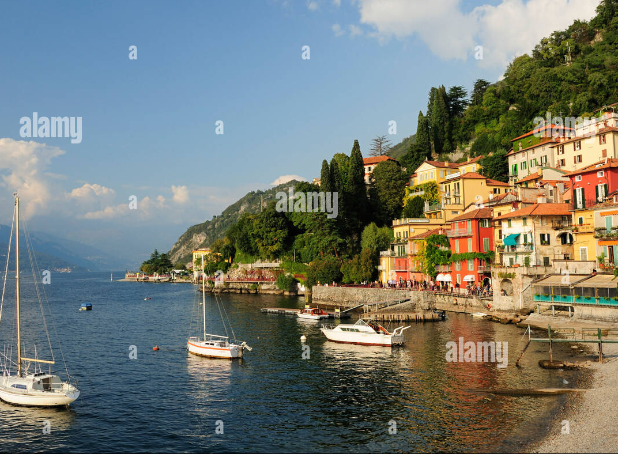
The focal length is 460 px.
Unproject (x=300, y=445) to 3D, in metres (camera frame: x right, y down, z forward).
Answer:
(-0.45, 11.11, 23.51)

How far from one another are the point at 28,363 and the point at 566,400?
146 ft

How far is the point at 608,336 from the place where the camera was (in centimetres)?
4131

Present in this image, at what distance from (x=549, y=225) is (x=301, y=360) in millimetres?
36918

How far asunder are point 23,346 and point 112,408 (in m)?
31.1

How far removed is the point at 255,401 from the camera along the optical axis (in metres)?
31.3

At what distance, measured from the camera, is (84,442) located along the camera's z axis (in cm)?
2491

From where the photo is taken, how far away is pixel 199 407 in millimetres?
30398

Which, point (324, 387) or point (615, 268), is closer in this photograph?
point (324, 387)

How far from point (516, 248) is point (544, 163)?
79.8 ft

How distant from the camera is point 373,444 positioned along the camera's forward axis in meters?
23.3

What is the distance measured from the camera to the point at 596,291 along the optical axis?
47943 mm

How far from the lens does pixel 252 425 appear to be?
87.8ft

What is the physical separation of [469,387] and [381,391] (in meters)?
6.03

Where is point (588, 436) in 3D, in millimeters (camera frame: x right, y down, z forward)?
(12973, 9716, 21527)

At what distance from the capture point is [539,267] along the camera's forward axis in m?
57.5

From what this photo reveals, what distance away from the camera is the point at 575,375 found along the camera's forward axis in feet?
107

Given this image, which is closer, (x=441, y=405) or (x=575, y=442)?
(x=575, y=442)

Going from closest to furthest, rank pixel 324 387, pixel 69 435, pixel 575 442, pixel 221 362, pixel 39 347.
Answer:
pixel 575 442
pixel 69 435
pixel 324 387
pixel 221 362
pixel 39 347

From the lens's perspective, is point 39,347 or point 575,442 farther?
point 39,347

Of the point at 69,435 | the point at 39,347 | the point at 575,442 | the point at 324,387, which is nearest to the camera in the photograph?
the point at 575,442

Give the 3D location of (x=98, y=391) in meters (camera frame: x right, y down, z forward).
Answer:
(-15.67, 12.28, 34.50)

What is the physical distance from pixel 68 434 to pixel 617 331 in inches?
1766
